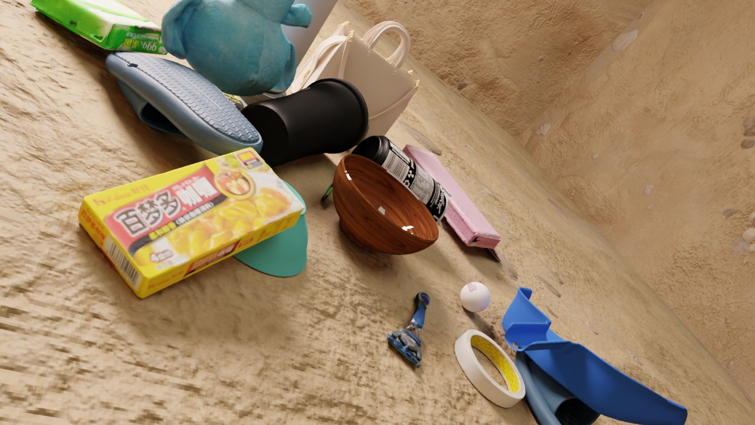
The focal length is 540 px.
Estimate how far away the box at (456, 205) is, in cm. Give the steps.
Edge pixels: (405, 145), (500, 262)
Physical span across the view ≈ 27.7 cm
Apparent span = sqrt((500 - 405)^2 + (262 - 145)^2) = 151 px
Distance = focal length * physical span / apparent span = 540 * 27.7 / 151 = 99.1 cm
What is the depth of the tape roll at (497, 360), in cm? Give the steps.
Edge pixels: (462, 334), (516, 403)
Physical span across the view ≈ 10.0 cm
Apparent span = sqrt((516 - 462)^2 + (403 - 334)^2) = 88 px
Distance = focal length * physical span / apparent span = 540 * 10.0 / 88 = 61.4 cm
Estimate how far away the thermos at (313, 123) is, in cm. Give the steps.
Edge pixels: (259, 153), (368, 115)
Physical span across the view ≈ 14.7 cm
Apparent span = sqrt((368 - 259)^2 + (153 - 115)^2) = 115 px
Distance = focal length * physical span / apparent span = 540 * 14.7 / 115 = 69.0 cm
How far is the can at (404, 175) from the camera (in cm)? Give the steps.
Edge pixels: (362, 140), (446, 206)
Physical span across the view ≈ 15.1 cm
Apparent span = sqrt((446 - 362)^2 + (206 - 140)^2) = 107 px
Distance = focal length * physical span / apparent span = 540 * 15.1 / 107 = 76.2 cm
